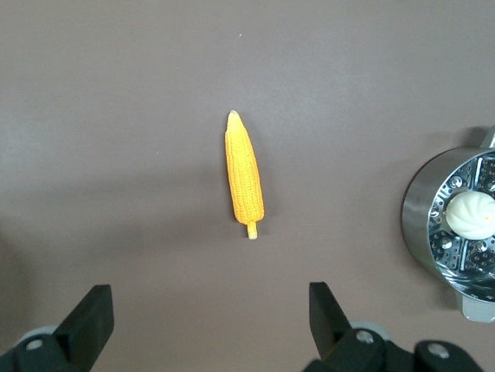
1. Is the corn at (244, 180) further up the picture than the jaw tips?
yes
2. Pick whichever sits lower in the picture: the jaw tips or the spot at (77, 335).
the spot at (77, 335)
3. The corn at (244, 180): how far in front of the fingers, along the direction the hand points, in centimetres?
35.7 centimetres
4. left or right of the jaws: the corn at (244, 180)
right
